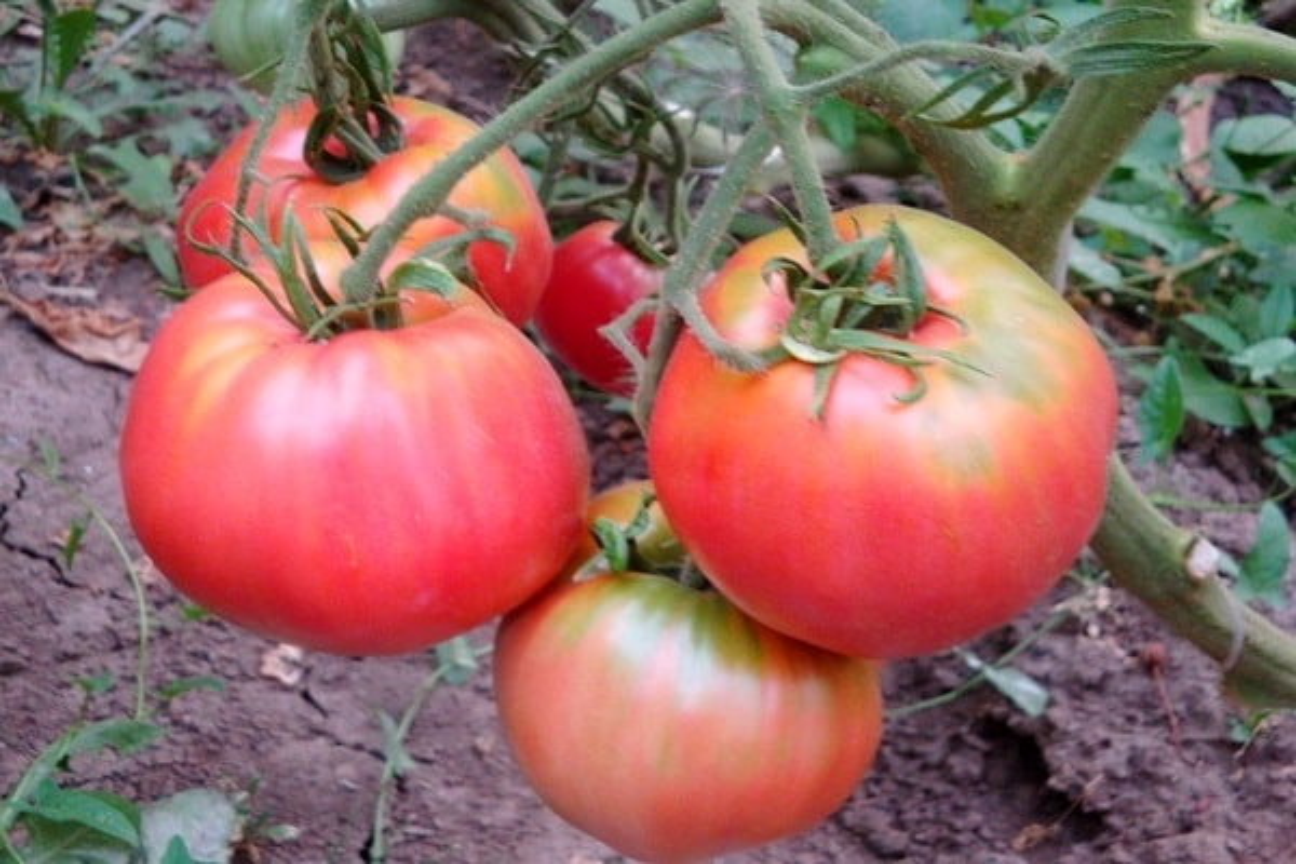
d(the green stem at x=696, y=271, the ripe red tomato at x=886, y=461) (cm): 5.6
viewer distance to the tomato at x=351, y=469 (cm): 51.2
viewer distance to the green stem at x=696, y=271 (cm): 50.7
the tomato cluster at x=692, y=549 observed depth (cm): 51.4
the point at x=1065, y=409 observed depth (cm): 49.9
the ripe red tomato at x=886, y=461 camera distance (cm): 48.4
